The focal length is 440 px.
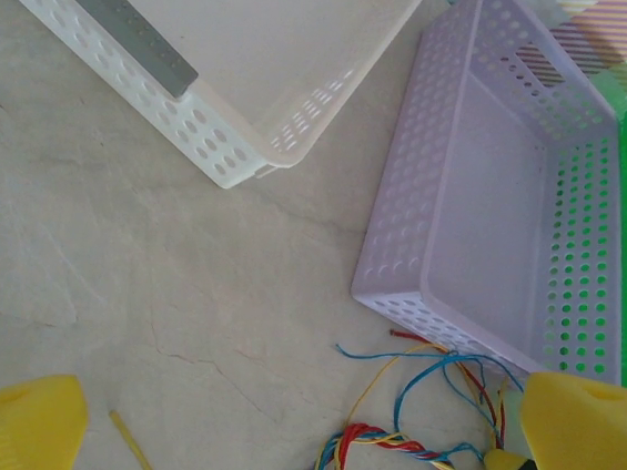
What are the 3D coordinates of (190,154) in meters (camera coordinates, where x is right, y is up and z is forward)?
(-0.078, 0.051, 0.272)

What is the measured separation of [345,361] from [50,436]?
0.846 ft

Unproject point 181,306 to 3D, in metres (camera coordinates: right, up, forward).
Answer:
(-0.080, -0.043, 0.261)

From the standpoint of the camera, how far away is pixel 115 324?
0.24 m

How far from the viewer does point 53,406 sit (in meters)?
0.08

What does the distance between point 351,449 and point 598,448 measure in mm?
266

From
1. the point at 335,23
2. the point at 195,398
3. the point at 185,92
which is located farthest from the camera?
the point at 335,23

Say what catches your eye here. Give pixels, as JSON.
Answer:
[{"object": "loose yellow strand", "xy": [139, 452]}]

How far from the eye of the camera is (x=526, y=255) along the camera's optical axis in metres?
0.48

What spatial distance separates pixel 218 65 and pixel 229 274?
0.15 meters

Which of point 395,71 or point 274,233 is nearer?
point 274,233

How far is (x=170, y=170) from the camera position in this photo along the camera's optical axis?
0.896 feet

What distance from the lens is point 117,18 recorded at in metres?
0.19

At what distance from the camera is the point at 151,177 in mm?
265

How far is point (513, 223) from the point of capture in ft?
1.58

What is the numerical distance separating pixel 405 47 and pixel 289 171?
21.3 cm

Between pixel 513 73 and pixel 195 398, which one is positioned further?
pixel 513 73

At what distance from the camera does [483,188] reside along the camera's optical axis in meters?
0.46
